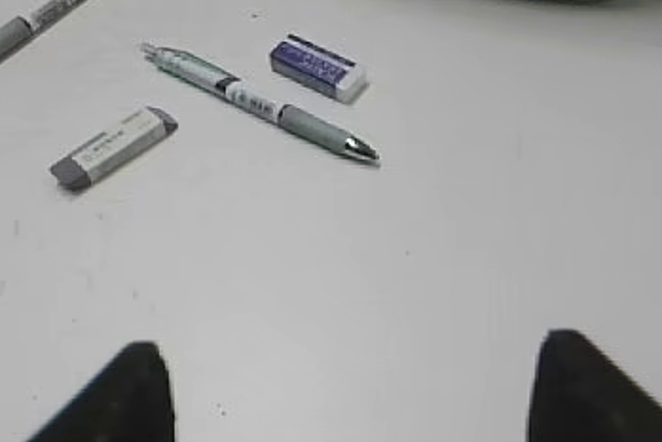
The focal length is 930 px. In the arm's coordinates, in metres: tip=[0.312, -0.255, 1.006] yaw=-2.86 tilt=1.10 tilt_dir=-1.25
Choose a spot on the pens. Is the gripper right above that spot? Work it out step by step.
Pens: pixel (257, 105)
Going straight down, the gripper lands: below the image
Error right in the image: about -0.057 m
Error up in the image: about 0.277 m
Image right, in the arm's axes = (cos(yaw), sin(yaw)) = (cos(-2.86), sin(-2.86)) = (-0.961, -0.278)
Image up, in the arm's axes = (-sin(yaw), cos(yaw)) = (0.278, -0.961)
Move = error right * image right + error up * image up = -0.057 * (-0.961, -0.278) + 0.277 * (0.278, -0.961) = (0.132, -0.250) m
New position = tip + move = (0.312, -0.255) + (0.132, -0.250) = (0.444, -0.505) m
Distance to move = sqrt(0.132^2 + (-0.250)^2) = 0.283 m
Lined up (within 0.02 m)? 0.283 >= 0.02, so no
